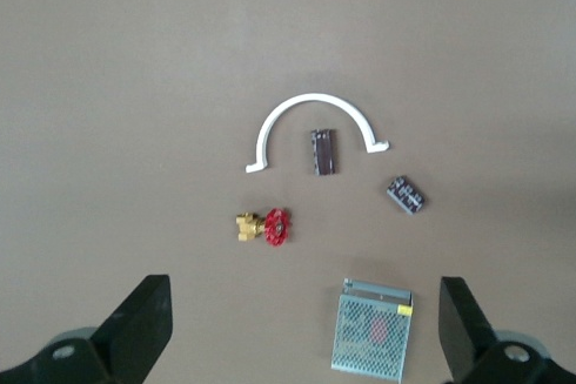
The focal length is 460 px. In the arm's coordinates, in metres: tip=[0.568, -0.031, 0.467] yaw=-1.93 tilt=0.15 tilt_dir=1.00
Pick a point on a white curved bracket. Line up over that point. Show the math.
White curved bracket: at (373, 146)
Going straight down, the gripper lands at: (378, 155)
Error right in the picture ≈ -0.005 m
Error up in the picture ≈ 0.015 m
Picture right, in the arm's axes = (cos(yaw), sin(yaw)) = (cos(-1.93), sin(-1.93)) = (-0.352, -0.936)
Picture up, in the arm's axes = (-sin(yaw), cos(yaw)) = (0.936, -0.352)
Move = error right × picture right + error up × picture up = -0.005 × (-0.352, -0.936) + 0.015 × (0.936, -0.352) = (0.016, -0.001) m
New position = tip + move = (0.568, -0.031) + (0.016, -0.001) = (0.584, -0.032) m
Distance to move = √(0.016² + (-0.001)²) = 0.016 m
Lined up before moving (within 0.02 m)? 0.016 < 0.02, so yes
